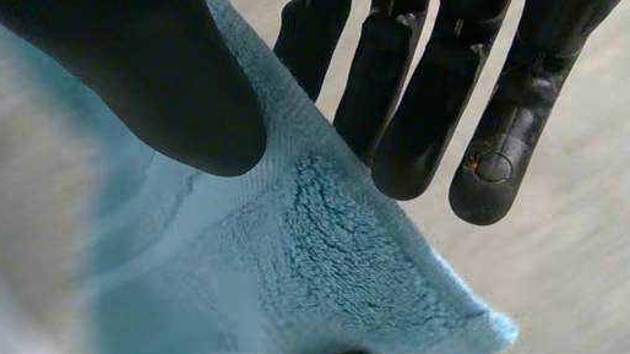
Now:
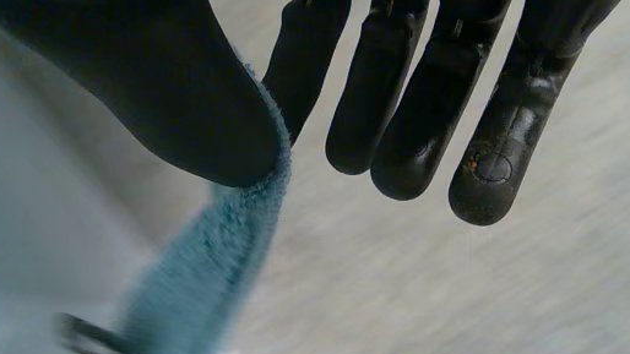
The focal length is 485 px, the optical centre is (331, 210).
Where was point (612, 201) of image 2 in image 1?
[560, 287]
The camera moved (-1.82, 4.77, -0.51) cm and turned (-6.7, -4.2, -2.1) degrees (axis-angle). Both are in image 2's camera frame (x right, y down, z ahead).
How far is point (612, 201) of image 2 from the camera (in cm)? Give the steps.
In image 1: (560, 287)
Lens distortion: small
Without the rotation = (560, 287) rotated by (6.7, 4.2, 2.1) degrees = (600, 241)
Parallax in y = 241 - 201 = 40 px
Pixels from centre = 241 - 210 = 31 px
Depth = (focal length * move down - pixels from centre * move ahead) / parallax = (485 * 4.77 - 31 * (-0.51)) / 40 = (2313.45 - (-15.81)) / 40 = 2329.26 / 40 = 58.2 cm
